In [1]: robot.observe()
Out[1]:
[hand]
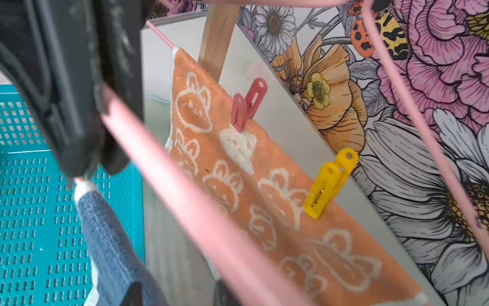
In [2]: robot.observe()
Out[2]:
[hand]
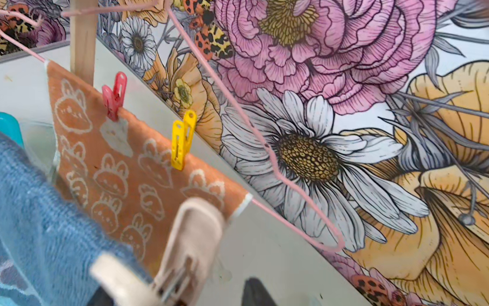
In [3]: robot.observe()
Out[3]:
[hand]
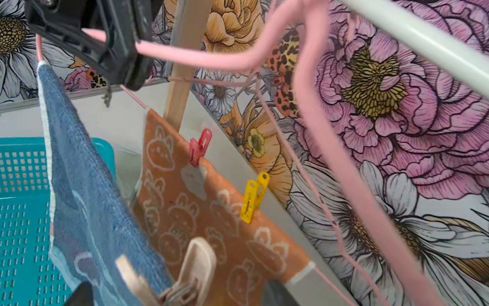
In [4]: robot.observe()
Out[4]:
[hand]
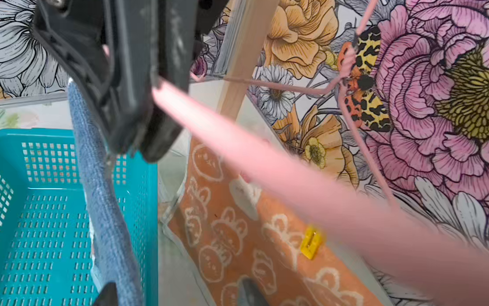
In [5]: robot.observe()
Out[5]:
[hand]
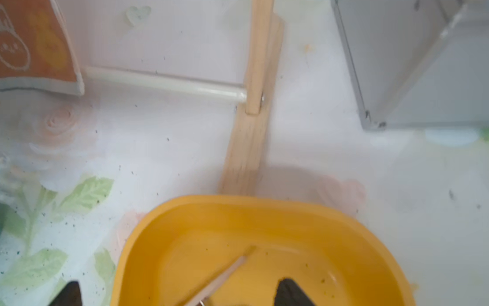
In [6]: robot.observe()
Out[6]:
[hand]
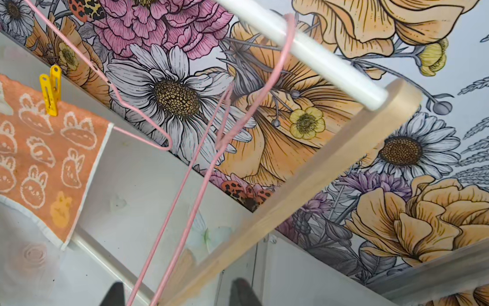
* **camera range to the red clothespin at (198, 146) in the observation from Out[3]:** 334 mm
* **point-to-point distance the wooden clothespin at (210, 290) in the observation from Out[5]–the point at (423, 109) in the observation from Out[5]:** 208 mm
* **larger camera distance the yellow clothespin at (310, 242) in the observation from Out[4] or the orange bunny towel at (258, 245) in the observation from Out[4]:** The orange bunny towel
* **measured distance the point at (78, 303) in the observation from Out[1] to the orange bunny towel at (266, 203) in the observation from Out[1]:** 260 mm
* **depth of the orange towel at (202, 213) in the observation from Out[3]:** 408 mm
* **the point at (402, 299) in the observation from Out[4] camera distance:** 571 mm
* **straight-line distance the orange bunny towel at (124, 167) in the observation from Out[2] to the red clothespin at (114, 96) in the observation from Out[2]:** 111 mm
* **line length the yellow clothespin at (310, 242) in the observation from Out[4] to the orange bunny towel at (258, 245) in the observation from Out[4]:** 94 mm
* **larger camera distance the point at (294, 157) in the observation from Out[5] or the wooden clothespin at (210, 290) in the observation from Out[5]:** The point at (294, 157) in the observation from Out[5]
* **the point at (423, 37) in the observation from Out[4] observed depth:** 445 mm
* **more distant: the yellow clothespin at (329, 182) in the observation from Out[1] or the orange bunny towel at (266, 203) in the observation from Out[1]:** The orange bunny towel
